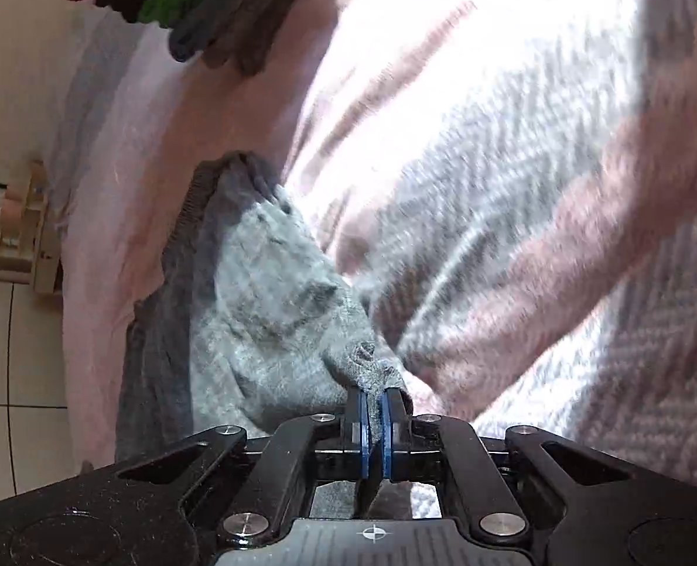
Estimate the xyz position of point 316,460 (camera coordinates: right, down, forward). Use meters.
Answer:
(-0.007, 0.038, 0.088)

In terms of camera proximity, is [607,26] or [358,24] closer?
[607,26]

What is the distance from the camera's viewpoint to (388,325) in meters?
0.199

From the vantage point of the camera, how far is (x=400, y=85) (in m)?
0.213

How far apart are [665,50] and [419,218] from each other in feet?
0.418

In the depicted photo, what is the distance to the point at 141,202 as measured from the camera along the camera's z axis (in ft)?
1.901

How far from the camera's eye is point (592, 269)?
0.126 m

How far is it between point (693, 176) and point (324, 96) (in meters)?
0.230

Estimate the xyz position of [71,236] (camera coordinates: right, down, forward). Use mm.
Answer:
(-870, -148, 1157)

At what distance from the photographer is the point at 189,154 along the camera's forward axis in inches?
18.58

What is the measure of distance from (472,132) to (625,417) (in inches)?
4.99

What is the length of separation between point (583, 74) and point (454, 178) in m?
0.071

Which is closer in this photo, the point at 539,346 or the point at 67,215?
the point at 539,346

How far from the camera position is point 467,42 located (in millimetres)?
177

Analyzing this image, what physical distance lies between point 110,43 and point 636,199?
1.368 m

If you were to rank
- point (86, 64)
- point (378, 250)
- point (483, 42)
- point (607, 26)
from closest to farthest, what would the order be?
point (607, 26)
point (483, 42)
point (378, 250)
point (86, 64)

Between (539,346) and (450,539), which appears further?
(539,346)

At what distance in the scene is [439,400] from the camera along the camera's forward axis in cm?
18.1

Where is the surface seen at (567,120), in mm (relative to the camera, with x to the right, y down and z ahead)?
(77, -59, 133)

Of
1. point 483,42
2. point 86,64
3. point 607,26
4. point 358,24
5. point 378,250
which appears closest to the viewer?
point 607,26

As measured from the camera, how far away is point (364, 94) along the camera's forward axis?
23.8cm

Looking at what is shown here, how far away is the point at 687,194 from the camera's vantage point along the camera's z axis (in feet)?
0.326

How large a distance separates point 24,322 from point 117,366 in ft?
6.461
